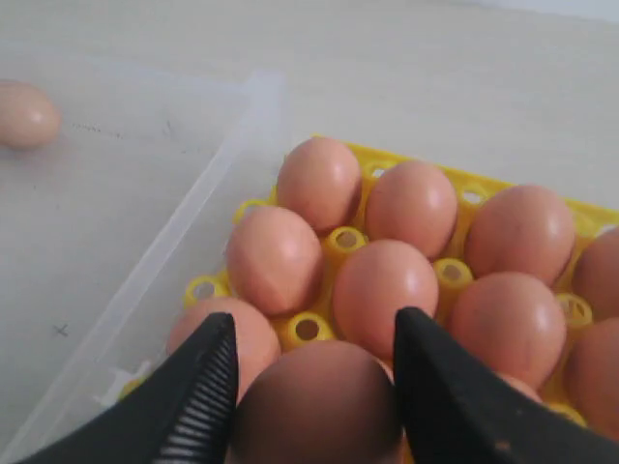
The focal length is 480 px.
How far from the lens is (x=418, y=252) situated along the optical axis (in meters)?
0.185

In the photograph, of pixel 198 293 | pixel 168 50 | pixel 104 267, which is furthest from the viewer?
pixel 168 50

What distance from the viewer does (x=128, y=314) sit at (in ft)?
0.568

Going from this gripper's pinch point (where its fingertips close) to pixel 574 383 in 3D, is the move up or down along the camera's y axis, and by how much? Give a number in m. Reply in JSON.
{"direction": "down", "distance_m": 0.027}

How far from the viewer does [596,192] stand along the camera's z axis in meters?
0.293

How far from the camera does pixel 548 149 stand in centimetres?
31.7

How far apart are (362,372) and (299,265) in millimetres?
108

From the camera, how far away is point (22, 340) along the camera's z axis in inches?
9.47

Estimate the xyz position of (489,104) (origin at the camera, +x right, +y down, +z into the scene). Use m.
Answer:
(0.132, -0.079, 0.348)

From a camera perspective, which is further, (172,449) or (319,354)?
(319,354)

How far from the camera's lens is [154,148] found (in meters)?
0.321

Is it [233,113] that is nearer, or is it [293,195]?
[293,195]

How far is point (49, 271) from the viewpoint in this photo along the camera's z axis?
0.870 feet

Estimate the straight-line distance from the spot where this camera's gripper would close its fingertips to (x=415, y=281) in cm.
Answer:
6.8

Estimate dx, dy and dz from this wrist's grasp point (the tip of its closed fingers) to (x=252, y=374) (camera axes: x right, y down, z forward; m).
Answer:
(-0.021, 0.023, 0.047)

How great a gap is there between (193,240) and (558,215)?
152 millimetres

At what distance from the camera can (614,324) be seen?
6.70 inches

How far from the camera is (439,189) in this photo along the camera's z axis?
208 millimetres

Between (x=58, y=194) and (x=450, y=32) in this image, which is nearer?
(x=58, y=194)

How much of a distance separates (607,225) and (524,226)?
6.3 centimetres

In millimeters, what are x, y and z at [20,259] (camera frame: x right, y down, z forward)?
(-161, 26, 270)

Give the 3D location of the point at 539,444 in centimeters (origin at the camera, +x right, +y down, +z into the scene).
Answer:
(2.9, 2.9, 6.1)

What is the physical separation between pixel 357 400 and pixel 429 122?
28.8 centimetres

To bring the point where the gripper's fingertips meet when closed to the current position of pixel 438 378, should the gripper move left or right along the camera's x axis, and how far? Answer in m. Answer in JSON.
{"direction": "right", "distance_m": 0.020}

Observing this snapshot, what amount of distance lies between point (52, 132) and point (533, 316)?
28.9 centimetres

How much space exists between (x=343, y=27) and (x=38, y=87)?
0.801 feet

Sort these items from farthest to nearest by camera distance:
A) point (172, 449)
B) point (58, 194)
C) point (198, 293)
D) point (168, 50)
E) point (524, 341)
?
point (168, 50) → point (58, 194) → point (198, 293) → point (524, 341) → point (172, 449)
